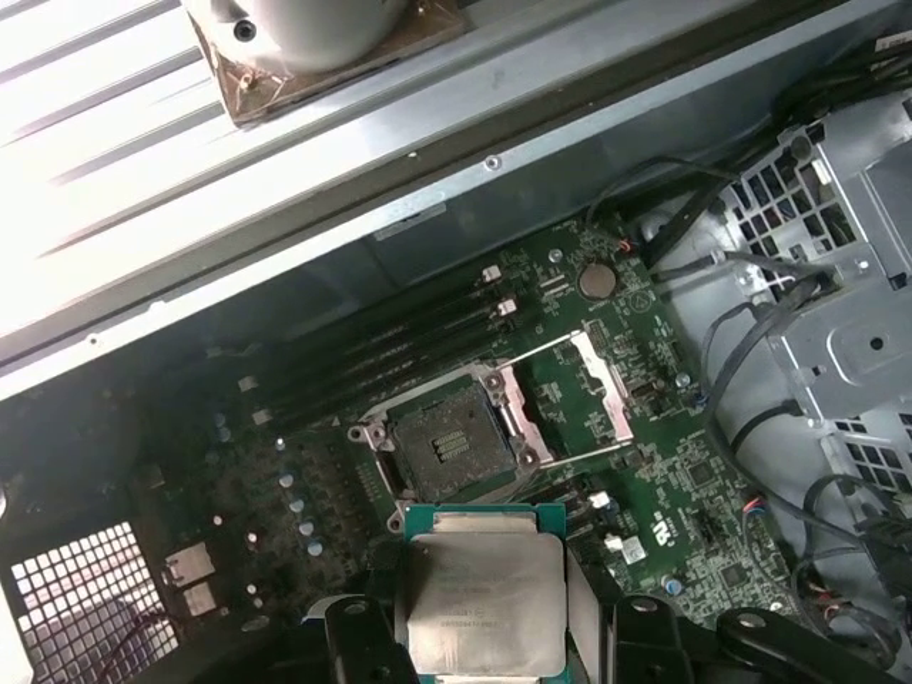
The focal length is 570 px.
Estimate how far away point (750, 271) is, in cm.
32.9
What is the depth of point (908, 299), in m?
0.238
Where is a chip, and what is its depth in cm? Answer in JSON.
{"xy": [451, 441], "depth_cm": 31.8}
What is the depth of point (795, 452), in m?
0.328
